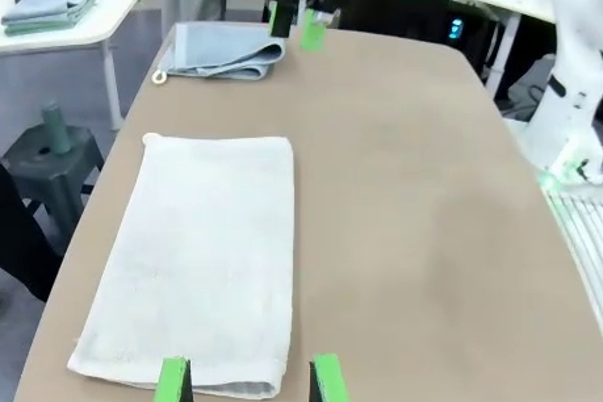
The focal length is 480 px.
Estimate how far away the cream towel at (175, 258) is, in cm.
50.1
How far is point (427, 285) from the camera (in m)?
0.474
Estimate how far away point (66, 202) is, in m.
1.329
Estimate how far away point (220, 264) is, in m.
0.480
